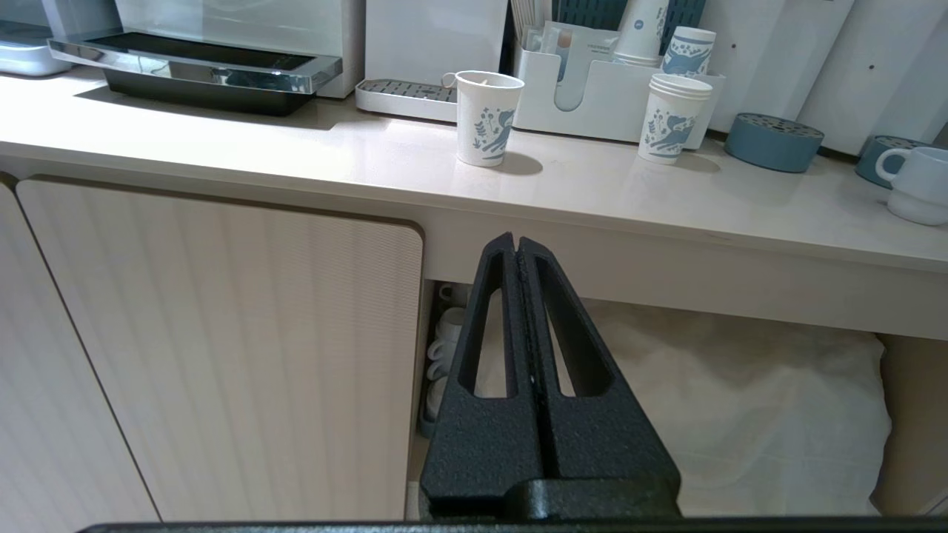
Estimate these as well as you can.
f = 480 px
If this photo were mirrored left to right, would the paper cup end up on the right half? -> no
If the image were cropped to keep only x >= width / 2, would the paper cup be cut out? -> no
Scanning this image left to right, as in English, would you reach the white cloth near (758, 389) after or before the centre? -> after
